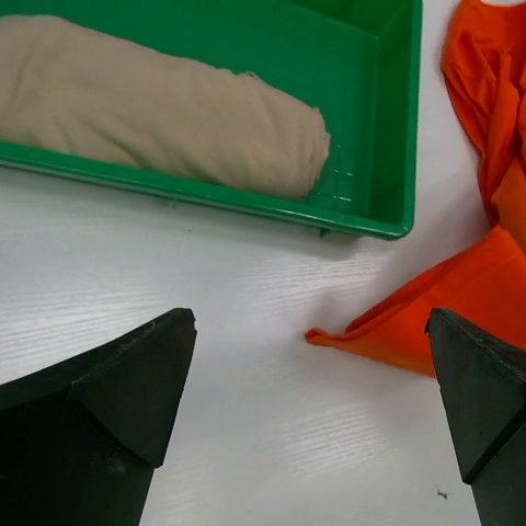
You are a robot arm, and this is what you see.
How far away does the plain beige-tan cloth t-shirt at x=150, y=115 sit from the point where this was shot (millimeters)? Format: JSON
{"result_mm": 289}
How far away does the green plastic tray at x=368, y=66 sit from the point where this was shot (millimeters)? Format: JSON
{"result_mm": 433}
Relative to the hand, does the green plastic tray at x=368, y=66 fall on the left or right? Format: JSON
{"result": "right"}
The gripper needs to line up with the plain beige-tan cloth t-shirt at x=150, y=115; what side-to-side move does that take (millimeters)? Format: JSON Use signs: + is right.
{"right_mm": -113}
